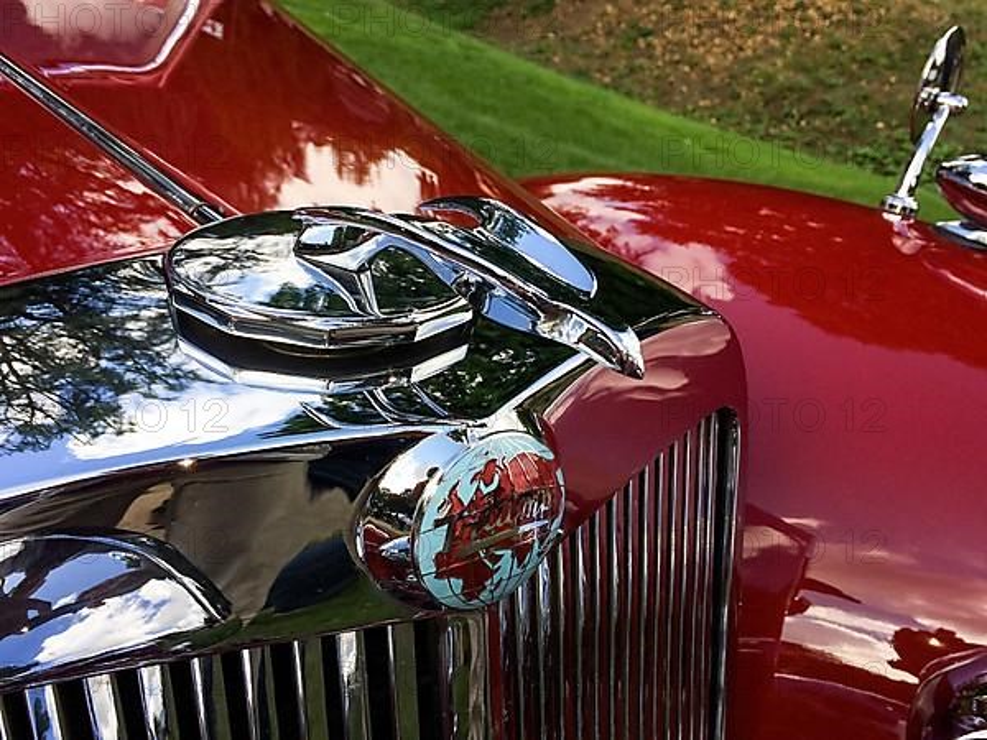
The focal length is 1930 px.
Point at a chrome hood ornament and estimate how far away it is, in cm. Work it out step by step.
Position in the image: (382, 286)
Opposite edges: (168, 280), (596, 290)
Size in pixels = √((596 − 168)² + (290 − 280)²) = 428 px
True size ≈ 15.2 cm
Depth = focal length × true size / size in pixels = 1930 × 15.2 / 428 = 68.5 cm
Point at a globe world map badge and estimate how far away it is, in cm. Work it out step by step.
Position in the image: (489, 520)
Opposite edges: (440, 602), (538, 441)
Size in pixels = √((538 − 440)² + (602 − 441)²) = 188 px
True size ≈ 6.4 cm
Depth = focal length × true size / size in pixels = 1930 × 6.4 / 188 = 65.7 cm
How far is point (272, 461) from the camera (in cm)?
63.8
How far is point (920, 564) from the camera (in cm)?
85.0
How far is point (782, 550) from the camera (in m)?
0.865
